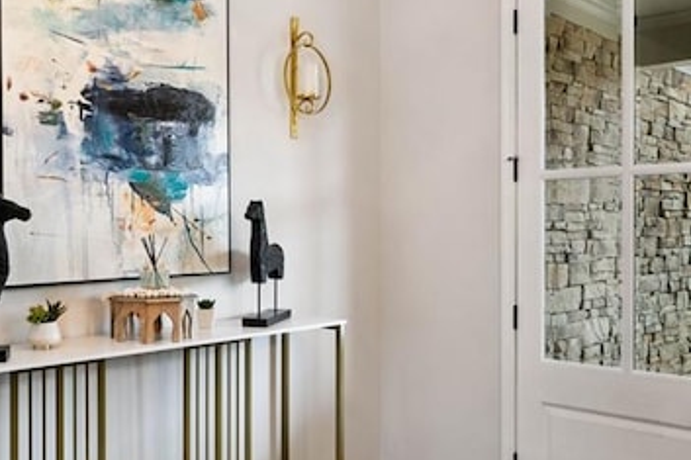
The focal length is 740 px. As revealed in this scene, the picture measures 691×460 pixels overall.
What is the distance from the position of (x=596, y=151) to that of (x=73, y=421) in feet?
7.25

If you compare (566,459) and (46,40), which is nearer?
(46,40)

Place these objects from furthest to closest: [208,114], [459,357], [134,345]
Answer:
[459,357] > [208,114] > [134,345]

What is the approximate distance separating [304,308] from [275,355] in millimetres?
271

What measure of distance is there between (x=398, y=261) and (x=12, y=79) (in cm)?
203

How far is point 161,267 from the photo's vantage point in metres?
2.62

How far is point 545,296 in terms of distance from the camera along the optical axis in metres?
3.20

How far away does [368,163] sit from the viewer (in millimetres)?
3649

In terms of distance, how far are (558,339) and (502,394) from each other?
348 millimetres

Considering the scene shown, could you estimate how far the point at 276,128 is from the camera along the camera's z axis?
125 inches

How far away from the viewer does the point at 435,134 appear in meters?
3.52

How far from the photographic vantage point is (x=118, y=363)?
2503 mm

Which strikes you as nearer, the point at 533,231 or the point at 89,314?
the point at 89,314

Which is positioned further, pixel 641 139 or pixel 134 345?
pixel 641 139

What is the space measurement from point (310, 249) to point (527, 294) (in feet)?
3.05

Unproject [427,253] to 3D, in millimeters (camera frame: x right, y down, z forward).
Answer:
(371, 110, 3547)

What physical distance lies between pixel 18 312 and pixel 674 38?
2.51m

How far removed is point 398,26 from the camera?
144 inches

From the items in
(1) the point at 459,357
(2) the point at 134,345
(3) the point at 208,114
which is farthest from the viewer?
(1) the point at 459,357

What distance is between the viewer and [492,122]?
3.34 m

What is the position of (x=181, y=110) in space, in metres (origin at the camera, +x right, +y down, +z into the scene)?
(-0.61, -0.44, 2.71)

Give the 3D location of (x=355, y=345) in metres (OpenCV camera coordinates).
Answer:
(0.04, 0.55, 3.56)

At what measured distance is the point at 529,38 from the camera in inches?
128
